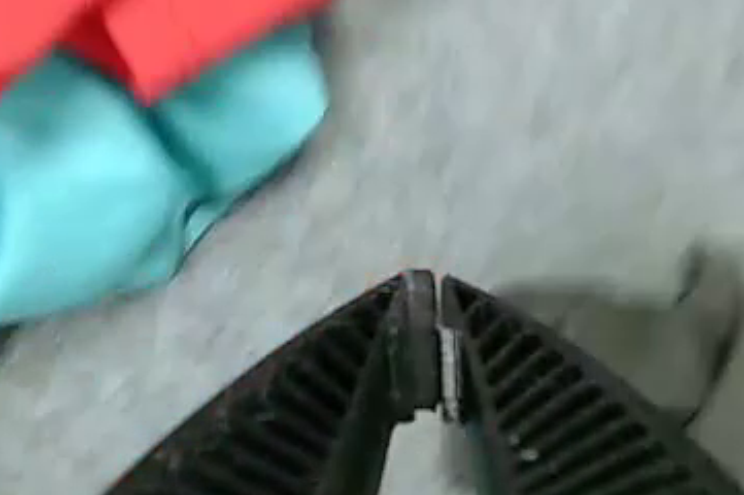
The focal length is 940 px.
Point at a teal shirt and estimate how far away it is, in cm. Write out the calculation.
Location: (73, 196)
Edge pixels: (55, 59), (94, 301)
Size in the image = √((94 − 55)² + (301 − 59)²) = 245 px
Real size ≈ 7.4 cm
Distance = focal length × real size ÷ size in the image = 940 × 7.4 ÷ 245 = 28.4 cm
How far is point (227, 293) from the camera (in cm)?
31.9
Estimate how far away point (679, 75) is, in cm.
39.4
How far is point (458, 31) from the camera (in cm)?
36.2
